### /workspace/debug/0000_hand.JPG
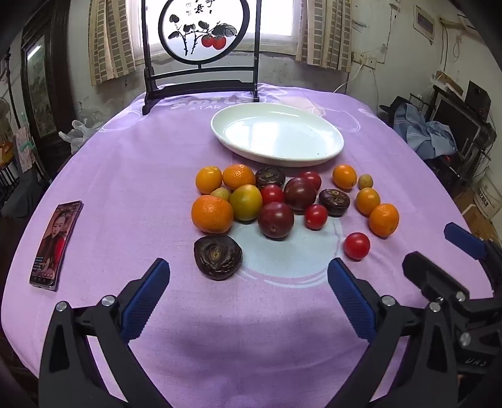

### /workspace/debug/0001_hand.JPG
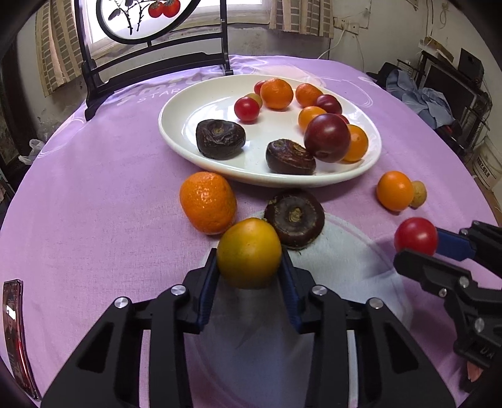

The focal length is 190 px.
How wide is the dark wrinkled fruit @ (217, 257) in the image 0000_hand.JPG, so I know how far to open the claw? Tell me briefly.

Around 2 inches across.

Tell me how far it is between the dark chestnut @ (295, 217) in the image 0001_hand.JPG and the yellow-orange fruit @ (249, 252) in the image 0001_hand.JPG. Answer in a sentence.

They're about 2 inches apart.

